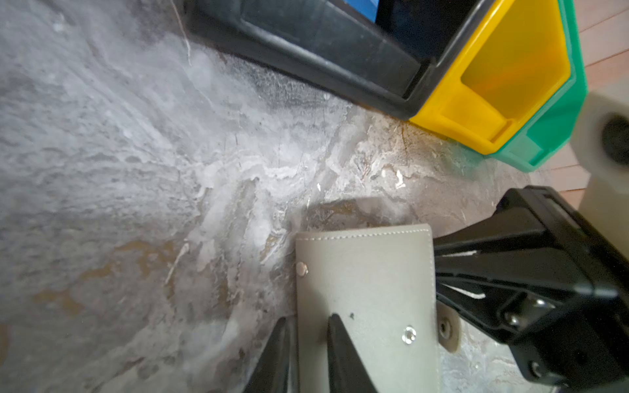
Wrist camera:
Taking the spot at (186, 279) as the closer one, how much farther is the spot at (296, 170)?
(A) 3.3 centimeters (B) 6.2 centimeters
A
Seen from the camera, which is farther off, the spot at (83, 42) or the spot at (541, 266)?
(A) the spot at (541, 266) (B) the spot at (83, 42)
A
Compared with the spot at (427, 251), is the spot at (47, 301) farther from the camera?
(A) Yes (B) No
B
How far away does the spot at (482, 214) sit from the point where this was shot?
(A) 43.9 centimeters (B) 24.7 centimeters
B
